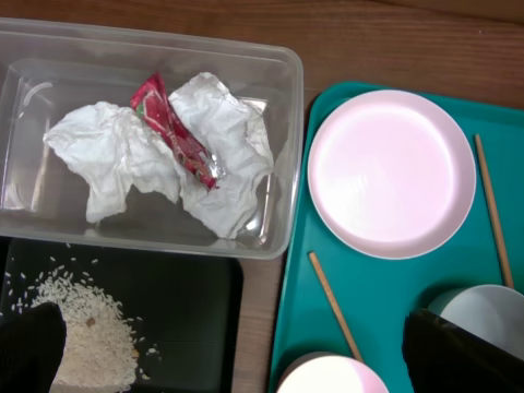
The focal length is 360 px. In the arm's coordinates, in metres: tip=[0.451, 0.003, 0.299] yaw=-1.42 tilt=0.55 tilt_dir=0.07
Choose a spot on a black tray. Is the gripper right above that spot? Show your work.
Black tray: at (191, 317)
Where the gripper would land: (221, 254)
Offset right in the picture ≈ -0.032 m
Offset up in the picture ≈ -0.069 m
Picture right, in the arm's axes = (cos(yaw), sin(yaw)) = (cos(-1.42), sin(-1.42)) = (0.150, -0.989)
Picture up, in the arm's axes = (-sin(yaw), cos(yaw)) = (0.989, 0.150)
Move = offset right × picture right + offset up × picture up = -0.032 × (0.150, -0.989) + (-0.069) × (0.989, 0.150) = (-0.073, 0.021) m
New position = tip + move = (0.451, 0.003) + (-0.073, 0.021) = (0.378, 0.024) m
Distance to move = √((-0.073)² + 0.021²) = 0.076 m
Lined up (within 0.02 m)? 0.076 ≥ 0.02, so no
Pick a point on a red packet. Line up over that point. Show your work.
Red packet: at (176, 130)
Where the gripper would land: (221, 254)
Offset right in the picture ≈ -0.048 m
Offset up in the picture ≈ 0.128 m
Picture right, in the arm's axes = (cos(yaw), sin(yaw)) = (cos(-1.42), sin(-1.42)) = (0.150, -0.989)
Picture up, in the arm's axes = (-sin(yaw), cos(yaw)) = (0.989, 0.150)
Move = offset right × picture right + offset up × picture up = -0.048 × (0.150, -0.989) + 0.128 × (0.989, 0.150) = (0.119, 0.067) m
New position = tip + move = (0.451, 0.003) + (0.119, 0.067) = (0.570, 0.070) m
Distance to move = √(0.119² + 0.067²) = 0.137 m
Lined up before moving (within 0.02 m)? 0.137 ≥ 0.02, so no
